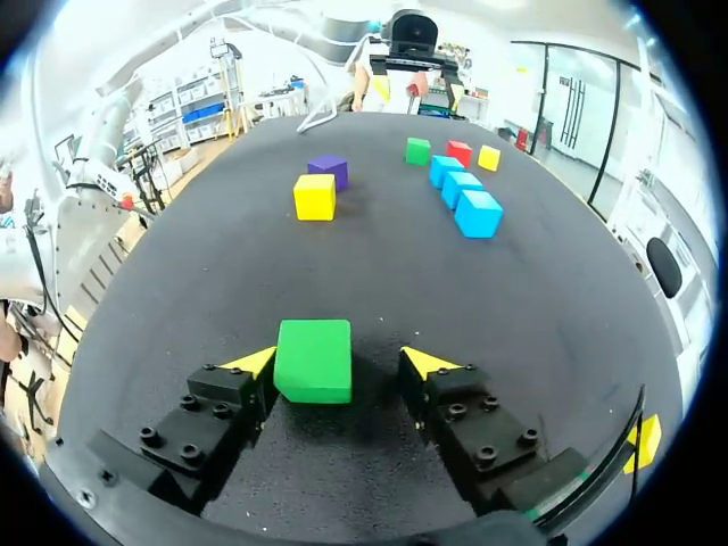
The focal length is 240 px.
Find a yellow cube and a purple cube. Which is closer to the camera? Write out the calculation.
Yellow cube: pixel (314, 190), depth ~ 18.2 cm
Purple cube: pixel (327, 164), depth ~ 21.9 cm
Depths: 18.2 < 21.9
Closer to the camera: yellow cube
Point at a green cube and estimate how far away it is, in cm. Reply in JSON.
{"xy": [312, 374], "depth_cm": 7.9}
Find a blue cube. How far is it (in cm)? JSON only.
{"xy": [479, 213], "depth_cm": 16.9}
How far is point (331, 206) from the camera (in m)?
0.19
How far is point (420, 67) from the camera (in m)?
0.26
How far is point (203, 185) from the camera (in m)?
0.27
